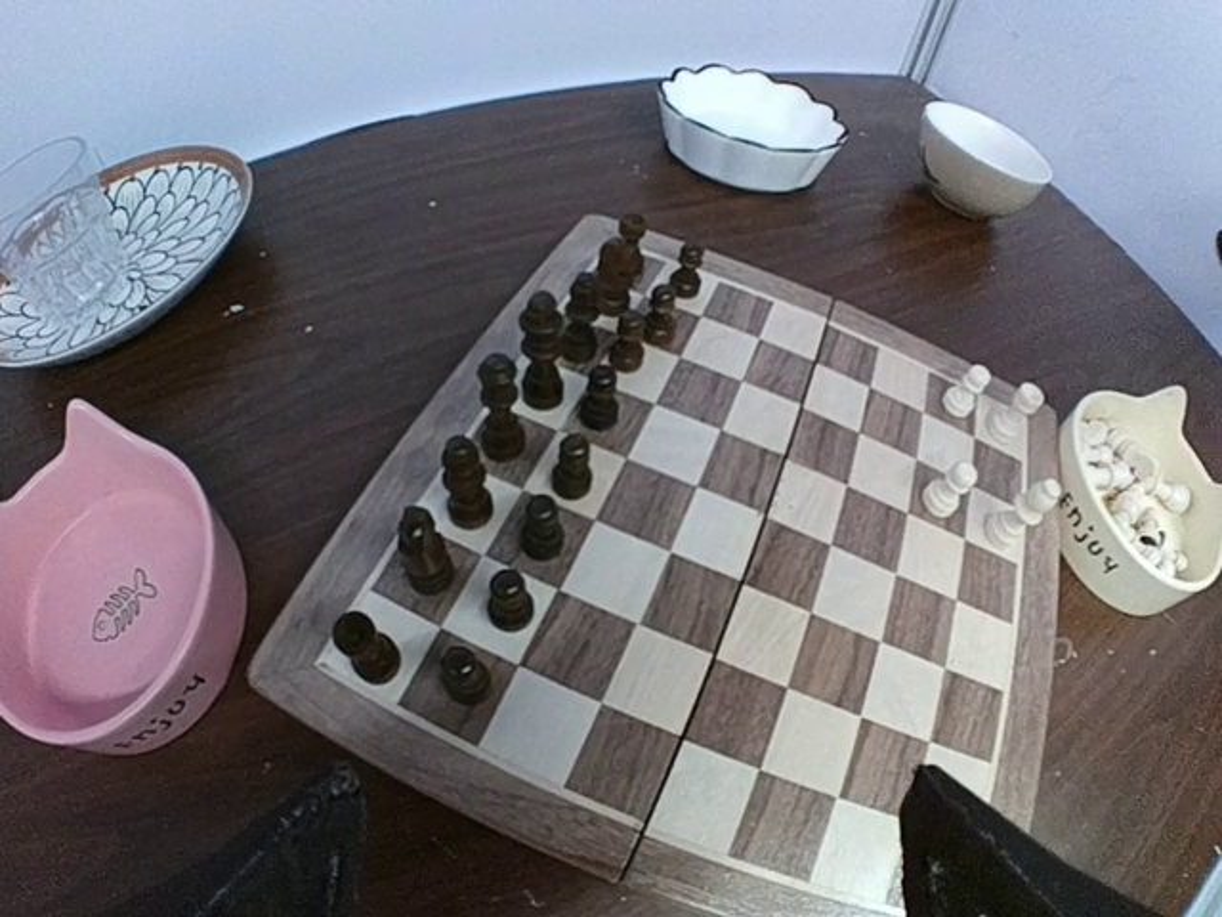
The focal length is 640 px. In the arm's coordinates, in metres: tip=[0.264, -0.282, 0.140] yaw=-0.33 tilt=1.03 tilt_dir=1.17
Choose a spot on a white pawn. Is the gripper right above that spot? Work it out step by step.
White pawn: at (944, 491)
Going straight down, the gripper lands at: (595, 837)
Offset right in the image ≈ 0.142 m
Offset up in the image ≈ 0.130 m
Image right, in the arm's axes = (cos(yaw), sin(yaw)) = (cos(-0.33), sin(-0.33)) = (0.946, -0.324)
Image up, in the arm's axes = (-sin(yaw), cos(yaw)) = (0.324, 0.946)
Move = offset right · image right + offset up · image up = 0.142 · (0.946, -0.324) + 0.130 · (0.324, 0.946) = (0.176, 0.077) m
Target = tip + move = (0.264, -0.282) + (0.176, 0.077) = (0.440, -0.205) m
Length of the move = √(0.176² + 0.077²) = 0.192 m
Lined up (within 0.02 m)? 0.192 ≥ 0.02, so no
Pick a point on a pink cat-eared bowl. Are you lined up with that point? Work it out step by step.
Pink cat-eared bowl: at (125, 583)
Going straight down, the gripper lands at: (595, 837)
Offset right in the image ≈ -0.201 m
Offset up in the image ≈ 0.072 m
Image right, in the arm's axes = (cos(yaw), sin(yaw)) = (cos(-0.33), sin(-0.33)) = (0.946, -0.324)
Image up, in the arm's axes = (-sin(yaw), cos(yaw)) = (0.324, 0.946)
Move = offset right · image right + offset up · image up = -0.201 · (0.946, -0.324) + 0.072 · (0.324, 0.946) = (-0.167, 0.133) m
Target = tip + move = (0.264, -0.282) + (-0.167, 0.133) = (0.097, -0.149) m
Length of the move = √((-0.167)² + 0.133²) = 0.213 m
Lined up (within 0.02 m)? 0.213 ≥ 0.02, so no
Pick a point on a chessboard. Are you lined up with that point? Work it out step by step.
Chessboard: at (760, 639)
Going straight down, the gripper lands at: (595, 837)
Offset right in the image ≈ 0.056 m
Offset up in the image ≈ 0.069 m
Image right, in the arm's axes = (cos(yaw), sin(yaw)) = (cos(-0.33), sin(-0.33)) = (0.946, -0.324)
Image up, in the arm's axes = (-sin(yaw), cos(yaw)) = (0.324, 0.946)
Move = offset right · image right + offset up · image up = 0.056 · (0.946, -0.324) + 0.069 · (0.324, 0.946) = (0.075, 0.047) m
Target = tip + move = (0.264, -0.282) + (0.075, 0.047) = (0.339, -0.235) m
Length of the move = √(0.075² + 0.047²) = 0.089 m
Lined up (within 0.02 m)? 0.089 ≥ 0.02, so no
